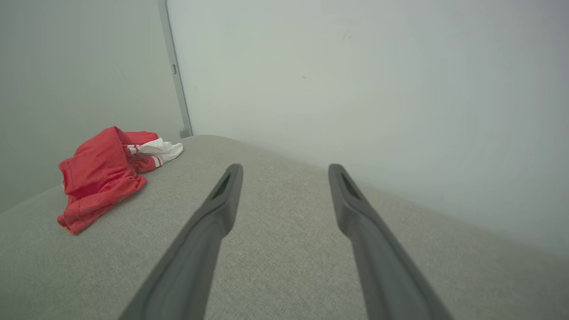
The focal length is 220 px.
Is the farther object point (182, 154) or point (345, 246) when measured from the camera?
point (182, 154)

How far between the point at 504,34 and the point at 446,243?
34.8cm

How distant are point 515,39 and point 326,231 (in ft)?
1.403

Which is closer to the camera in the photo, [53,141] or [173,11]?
[53,141]

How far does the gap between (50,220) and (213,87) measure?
62.3cm

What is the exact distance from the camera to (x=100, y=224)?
30.8 cm

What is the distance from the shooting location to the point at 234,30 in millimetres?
655

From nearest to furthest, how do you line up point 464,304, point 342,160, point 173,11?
point 464,304, point 342,160, point 173,11

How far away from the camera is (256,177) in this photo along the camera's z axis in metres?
0.417

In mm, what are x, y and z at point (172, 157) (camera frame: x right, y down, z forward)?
(-251, 0, 487)

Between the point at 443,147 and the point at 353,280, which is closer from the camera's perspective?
the point at 353,280

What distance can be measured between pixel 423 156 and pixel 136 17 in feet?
3.171

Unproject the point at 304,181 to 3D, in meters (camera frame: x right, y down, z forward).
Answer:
(0.039, 0.046, 0.410)

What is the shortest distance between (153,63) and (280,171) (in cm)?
71.6

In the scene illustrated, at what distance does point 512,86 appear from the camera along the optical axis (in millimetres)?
344

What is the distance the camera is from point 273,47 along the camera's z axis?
59.5 centimetres

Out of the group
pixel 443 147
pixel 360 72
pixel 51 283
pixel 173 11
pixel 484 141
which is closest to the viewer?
pixel 51 283

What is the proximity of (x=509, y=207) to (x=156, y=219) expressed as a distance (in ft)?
2.086

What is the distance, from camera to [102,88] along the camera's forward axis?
0.693 metres

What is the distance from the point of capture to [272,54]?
1.992 ft

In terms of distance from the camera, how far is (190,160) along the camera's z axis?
47.9 cm

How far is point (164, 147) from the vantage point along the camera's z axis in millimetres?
471

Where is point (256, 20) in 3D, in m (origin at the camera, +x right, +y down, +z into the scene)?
(-0.075, -0.381, 0.596)
